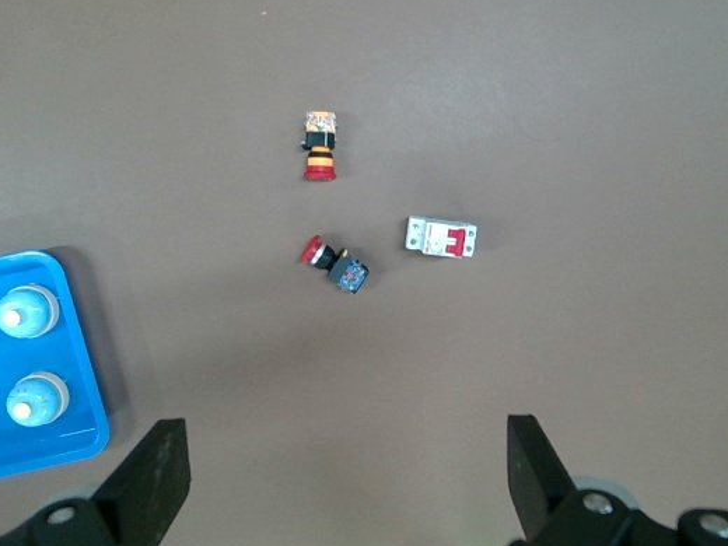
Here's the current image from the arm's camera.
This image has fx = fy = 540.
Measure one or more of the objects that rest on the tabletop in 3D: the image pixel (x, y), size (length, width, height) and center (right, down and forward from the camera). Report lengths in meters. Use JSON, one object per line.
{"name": "small toy figure", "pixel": [443, 238], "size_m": [0.074, 0.039, 0.066], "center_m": [0.086, -0.043, 0.623]}

